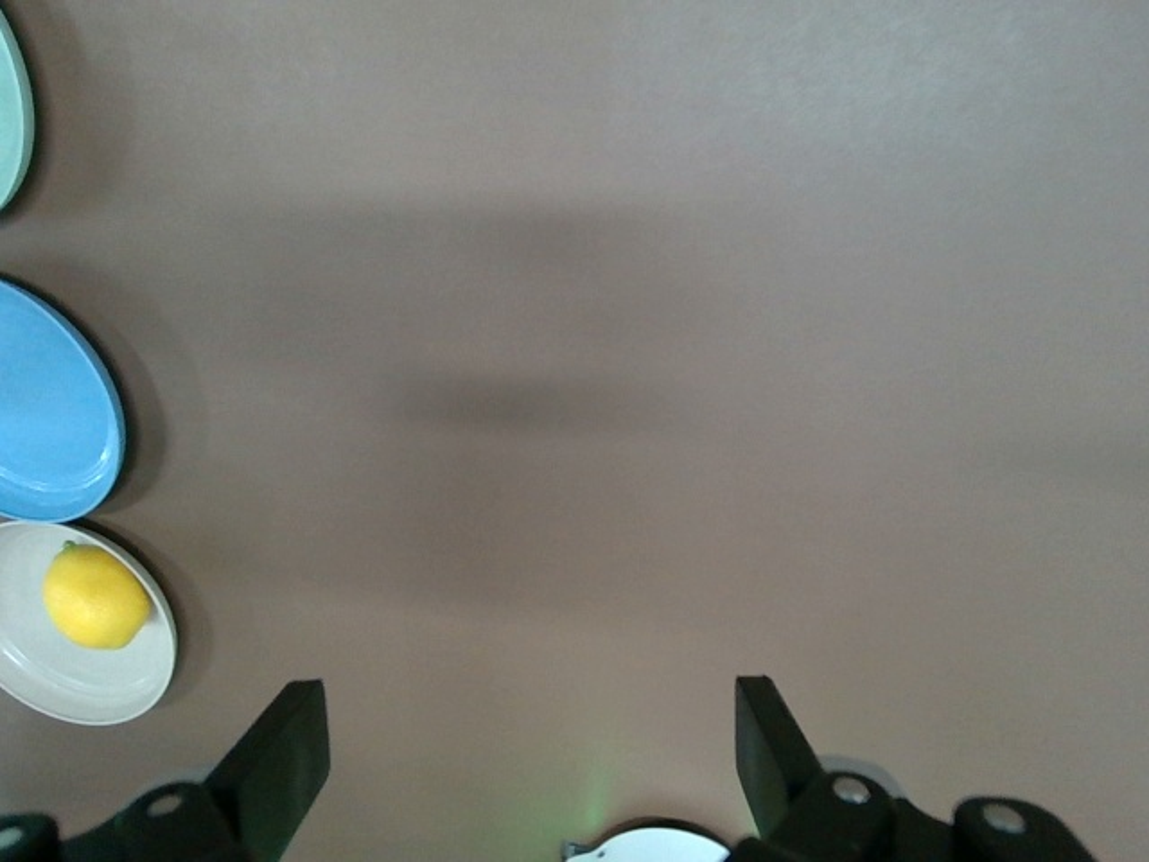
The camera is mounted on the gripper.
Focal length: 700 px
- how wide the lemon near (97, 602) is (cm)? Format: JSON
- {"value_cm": 8.2}
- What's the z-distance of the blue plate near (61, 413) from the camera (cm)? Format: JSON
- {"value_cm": 51.8}
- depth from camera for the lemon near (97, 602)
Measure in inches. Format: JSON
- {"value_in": 21.0}
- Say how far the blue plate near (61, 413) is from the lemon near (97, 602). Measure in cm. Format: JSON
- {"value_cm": 14.7}
